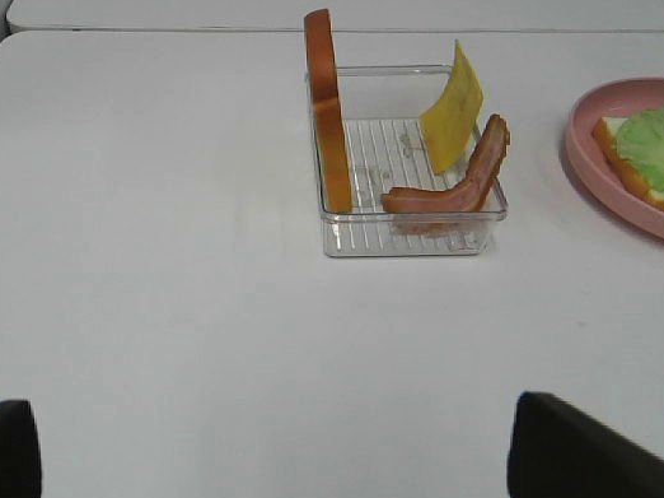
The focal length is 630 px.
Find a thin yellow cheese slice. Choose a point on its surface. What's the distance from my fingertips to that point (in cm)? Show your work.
Where the fingertips would meet: pixel (273, 440), depth: about 12.1 cm
Thin yellow cheese slice: pixel (449, 119), depth: about 54.5 cm
Forward = object depth - fingertip depth = 54.5 - 12.1 = 42.4 cm
Right of the fingertips: about 15.2 cm
Down from the fingertips: about -16.6 cm
Straight-line distance = sqrt(forward^2 + right^2 + down^2) = sqrt(42.4^2 + 15.2^2 + (-16.6)^2) = 48.0 cm
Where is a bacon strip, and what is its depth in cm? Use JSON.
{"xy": [463, 198], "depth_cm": 49.5}
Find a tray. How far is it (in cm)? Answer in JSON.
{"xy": [384, 99], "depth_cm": 58.2}
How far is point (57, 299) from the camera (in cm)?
45.0
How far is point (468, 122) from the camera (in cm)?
51.2
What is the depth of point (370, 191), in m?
0.53
